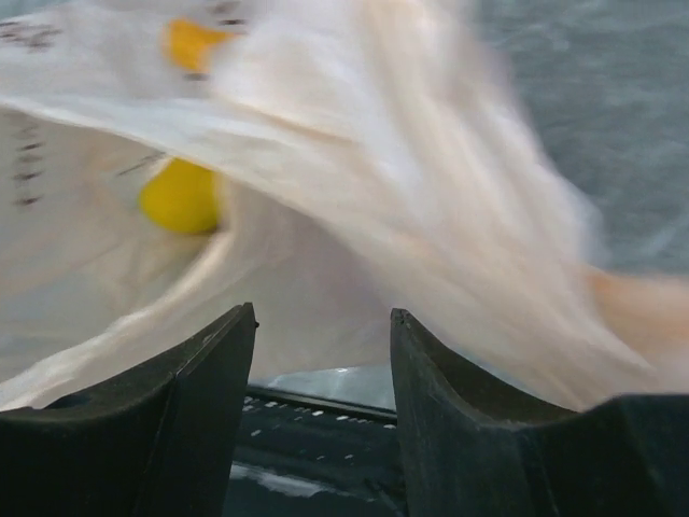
Tell me how far into the scene the spot at pixel (229, 407) sits, measured from the camera. Give it in m. Just the number. 0.115
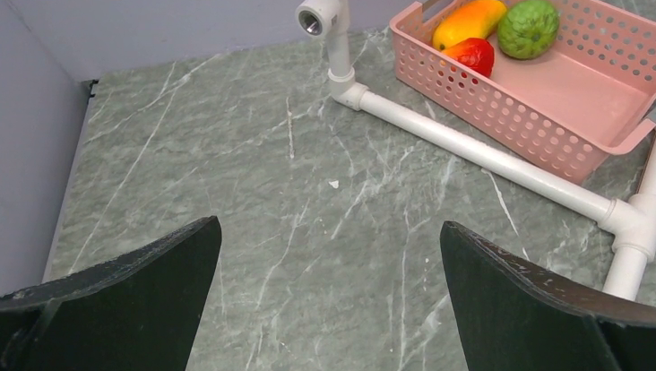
Tell me how far into the scene the spot at pixel (634, 355) sits, measured from the camera. Give it in m. Just the number. 0.050
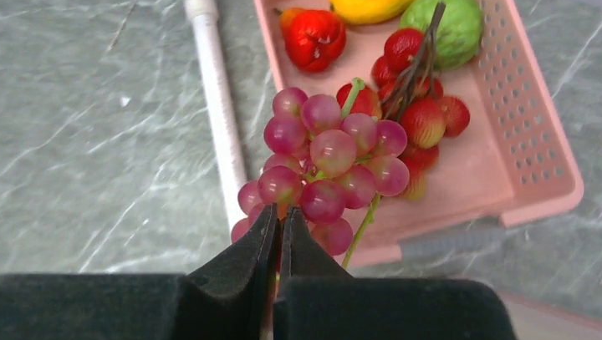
Tell me how far into the scene the spot at pixel (213, 29) sits, measured from the camera. Give it in m. Just the number. 0.377
